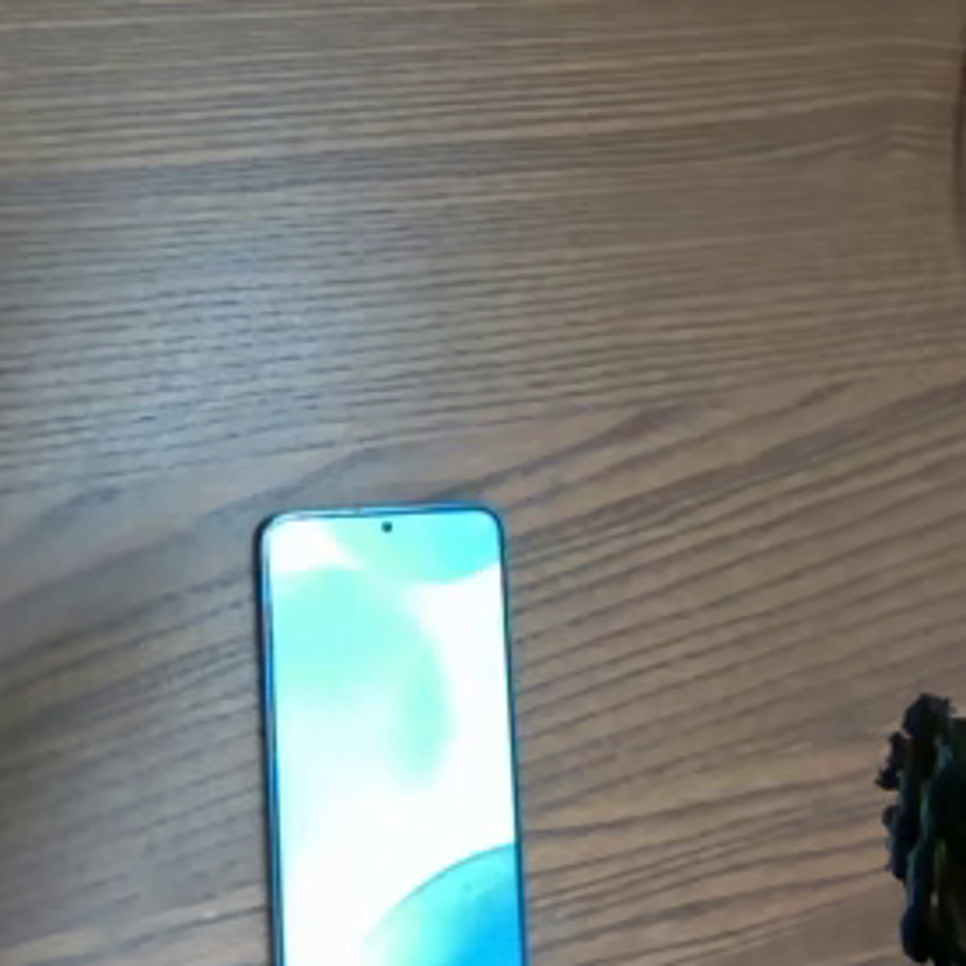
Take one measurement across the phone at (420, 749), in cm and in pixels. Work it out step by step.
Physical size: about 7.4 cm
Edge pixels: (267, 755), (511, 746)
Size in pixels = sqrt((511 - 267)^2 + (755 - 746)^2) = 244 px
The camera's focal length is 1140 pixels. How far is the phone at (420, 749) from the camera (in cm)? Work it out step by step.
Depth = focal length * physical size / size in pixels = 1140 * 7.4 / 244 = 34.6 cm
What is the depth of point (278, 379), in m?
0.342
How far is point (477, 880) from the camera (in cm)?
33.4
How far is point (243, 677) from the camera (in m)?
0.329
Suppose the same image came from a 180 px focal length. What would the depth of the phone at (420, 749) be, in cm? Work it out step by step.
Depth = focal length * physical size / size in pixels = 180 * 7.4 / 244 = 5.5 cm
